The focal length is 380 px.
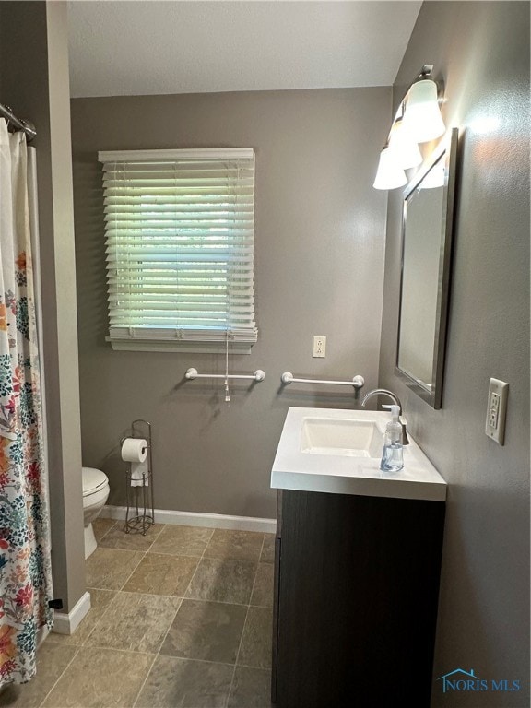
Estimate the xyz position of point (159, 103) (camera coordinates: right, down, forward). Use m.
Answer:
(-0.62, -1.47, 2.25)

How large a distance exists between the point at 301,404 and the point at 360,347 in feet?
1.60

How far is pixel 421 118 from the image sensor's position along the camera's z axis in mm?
1215

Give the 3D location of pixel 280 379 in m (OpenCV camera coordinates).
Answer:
(0.09, 0.15, 2.32)

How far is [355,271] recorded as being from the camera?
2.22 m

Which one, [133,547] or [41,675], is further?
[133,547]

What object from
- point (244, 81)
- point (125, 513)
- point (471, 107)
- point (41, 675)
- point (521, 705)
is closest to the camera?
point (521, 705)

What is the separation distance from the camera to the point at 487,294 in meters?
0.90

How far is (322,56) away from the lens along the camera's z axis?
1881 mm

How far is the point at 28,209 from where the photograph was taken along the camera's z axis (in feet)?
4.55

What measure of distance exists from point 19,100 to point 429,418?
1.88 m

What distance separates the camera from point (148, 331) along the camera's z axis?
7.72 feet

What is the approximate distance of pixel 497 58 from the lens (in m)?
0.88

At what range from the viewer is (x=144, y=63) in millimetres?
1974

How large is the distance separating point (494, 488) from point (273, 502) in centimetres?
177

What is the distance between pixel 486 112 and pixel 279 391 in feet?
5.51

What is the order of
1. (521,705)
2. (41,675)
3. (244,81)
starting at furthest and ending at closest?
(244,81), (41,675), (521,705)

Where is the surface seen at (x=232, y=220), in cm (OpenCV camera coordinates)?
(-19, -77, 223)

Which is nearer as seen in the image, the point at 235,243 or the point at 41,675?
the point at 41,675

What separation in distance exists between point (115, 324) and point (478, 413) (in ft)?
6.76

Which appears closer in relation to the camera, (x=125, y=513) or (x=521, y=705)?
(x=521, y=705)

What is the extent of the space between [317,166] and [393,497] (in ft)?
5.97

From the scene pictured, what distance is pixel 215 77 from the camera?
6.82ft
